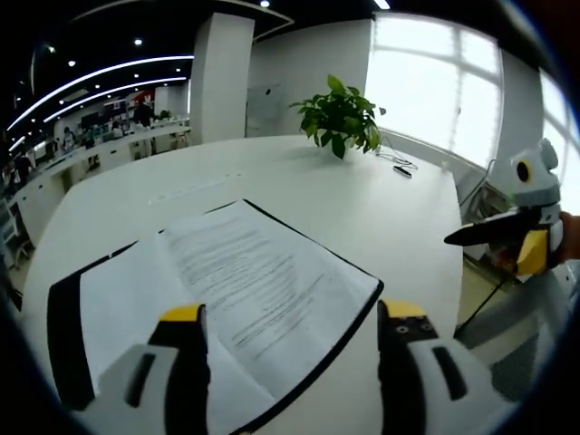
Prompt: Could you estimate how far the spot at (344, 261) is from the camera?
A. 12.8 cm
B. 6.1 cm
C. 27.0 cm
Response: C

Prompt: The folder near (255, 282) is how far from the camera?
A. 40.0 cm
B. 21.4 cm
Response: B

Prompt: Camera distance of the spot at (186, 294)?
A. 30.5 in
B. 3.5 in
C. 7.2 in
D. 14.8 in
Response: C

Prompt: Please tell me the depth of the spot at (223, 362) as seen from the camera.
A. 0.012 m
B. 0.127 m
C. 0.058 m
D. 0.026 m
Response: B

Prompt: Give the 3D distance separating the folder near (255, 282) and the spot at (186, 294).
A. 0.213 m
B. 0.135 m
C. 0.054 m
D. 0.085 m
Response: D

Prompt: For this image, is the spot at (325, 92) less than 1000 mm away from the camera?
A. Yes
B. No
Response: B

